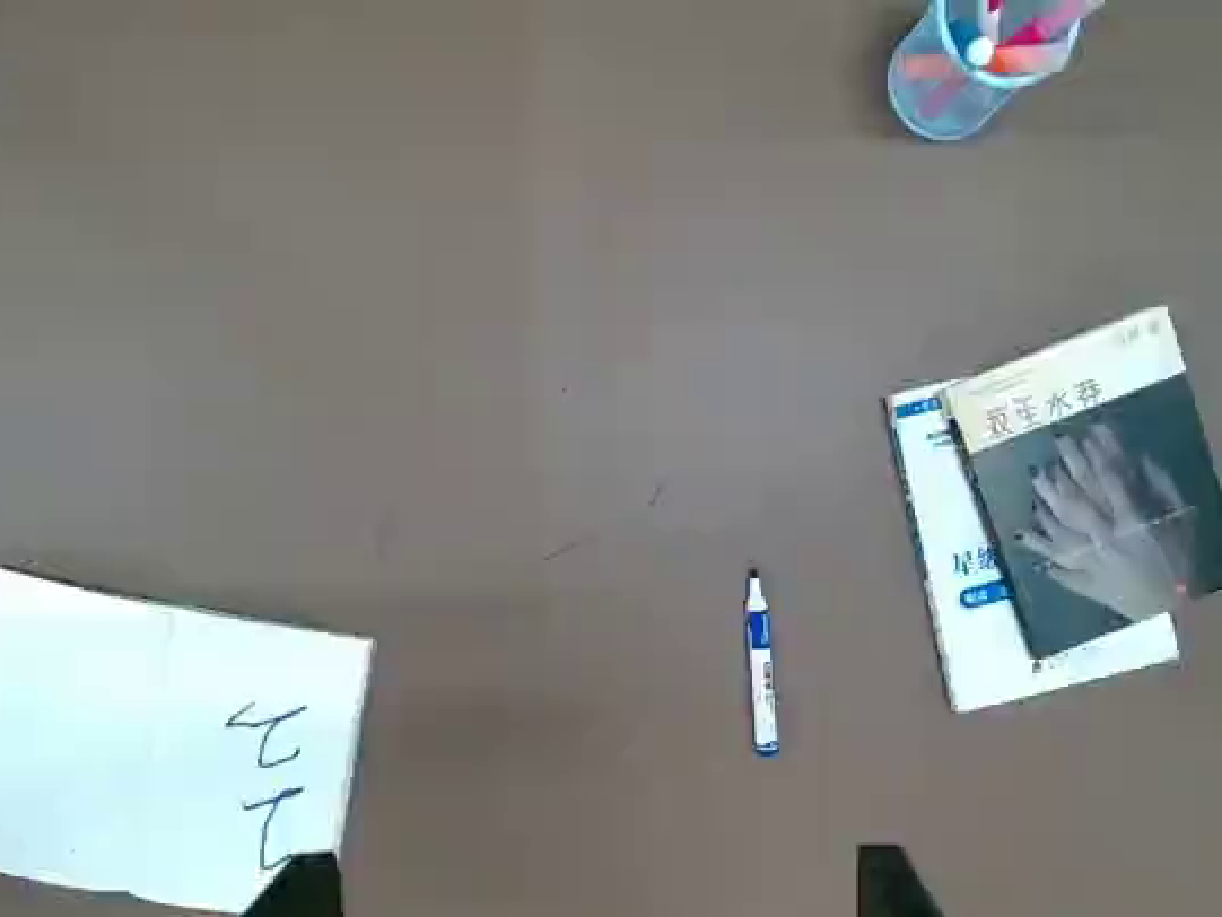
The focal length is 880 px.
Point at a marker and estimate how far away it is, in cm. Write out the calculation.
Position in the image: (762, 665)
Edge pixels: (753, 570), (767, 757)
Span in the image = √((767 - 753)² + (757 - 570)²) = 188 px
Real span ≈ 13.8 cm
Distance from the camera = focal length × real span / span in the image = 880 × 13.8 / 188 = 64.6 cm
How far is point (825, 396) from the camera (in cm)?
63.1
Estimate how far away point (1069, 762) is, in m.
0.659
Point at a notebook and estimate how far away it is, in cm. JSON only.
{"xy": [147, 732], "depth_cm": 62.0}
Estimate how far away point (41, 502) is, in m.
0.613
